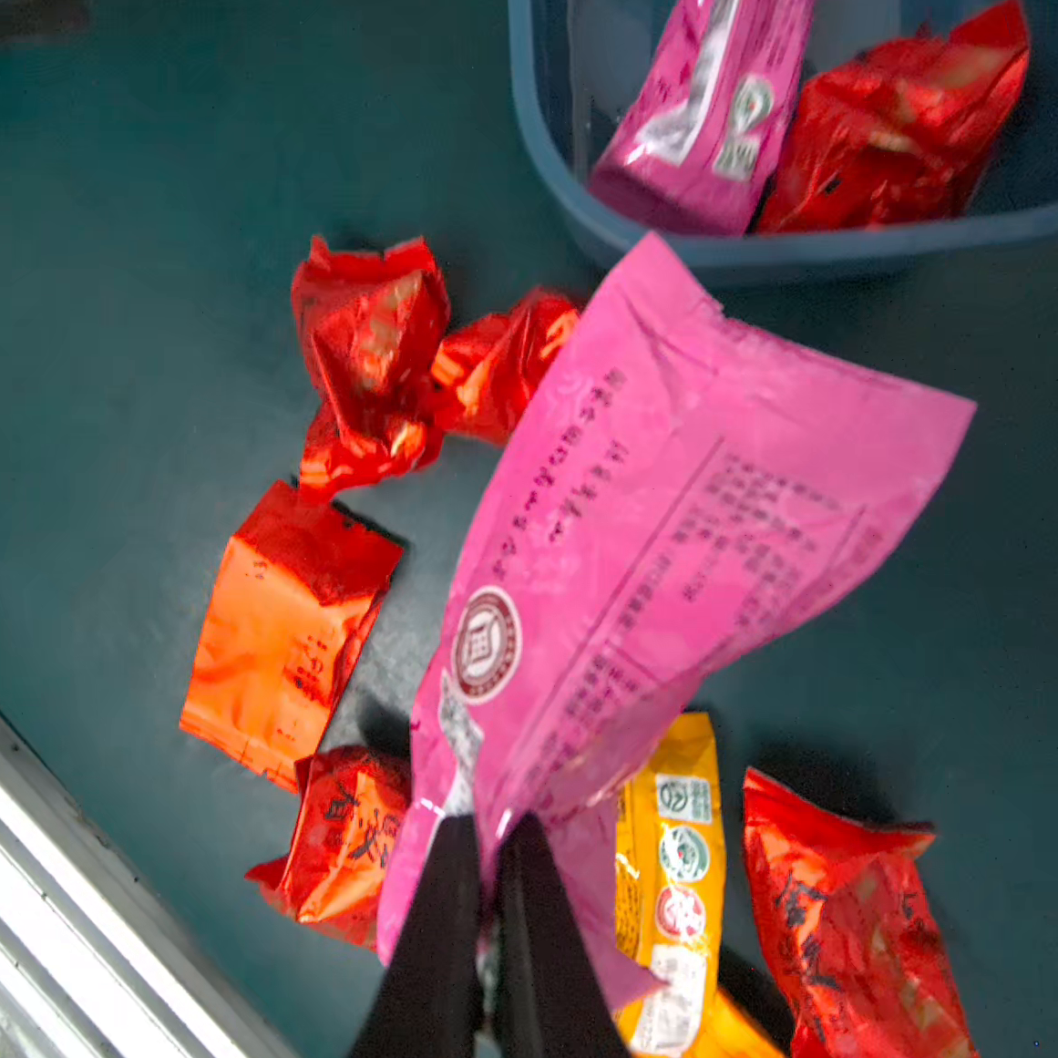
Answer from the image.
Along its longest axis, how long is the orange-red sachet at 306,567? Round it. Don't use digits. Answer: ten centimetres
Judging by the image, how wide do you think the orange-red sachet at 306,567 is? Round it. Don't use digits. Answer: six centimetres
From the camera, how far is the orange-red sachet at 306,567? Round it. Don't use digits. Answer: twenty-two centimetres
